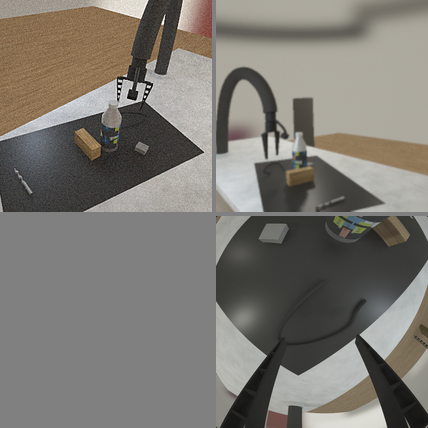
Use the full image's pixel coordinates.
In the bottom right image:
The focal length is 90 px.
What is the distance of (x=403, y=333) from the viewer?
199 millimetres

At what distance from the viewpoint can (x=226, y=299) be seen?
0.393 feet

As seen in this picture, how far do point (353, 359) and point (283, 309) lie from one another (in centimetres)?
19.3

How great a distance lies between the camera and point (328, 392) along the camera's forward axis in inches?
10.93

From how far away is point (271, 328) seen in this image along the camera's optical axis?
0.156m

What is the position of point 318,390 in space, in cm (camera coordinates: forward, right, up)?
(26.6, -1.3, -24.3)

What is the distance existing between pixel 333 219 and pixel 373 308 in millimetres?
163

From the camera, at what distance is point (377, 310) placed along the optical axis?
0.160 m

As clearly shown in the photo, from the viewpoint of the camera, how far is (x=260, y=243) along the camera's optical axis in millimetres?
92

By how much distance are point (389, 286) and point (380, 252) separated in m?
0.069

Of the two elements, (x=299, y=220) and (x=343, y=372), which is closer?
(x=299, y=220)

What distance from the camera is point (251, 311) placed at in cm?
13.9

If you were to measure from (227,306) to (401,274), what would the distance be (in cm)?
38.7

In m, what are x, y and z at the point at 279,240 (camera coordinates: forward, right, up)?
(0.088, -0.063, 0.120)

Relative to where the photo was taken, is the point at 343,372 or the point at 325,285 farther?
the point at 343,372

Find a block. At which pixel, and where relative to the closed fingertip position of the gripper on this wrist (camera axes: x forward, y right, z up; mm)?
(274, 233), offset (-31, -70, 154)

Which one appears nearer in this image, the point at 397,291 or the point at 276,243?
the point at 276,243

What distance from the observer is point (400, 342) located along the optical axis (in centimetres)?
129.6
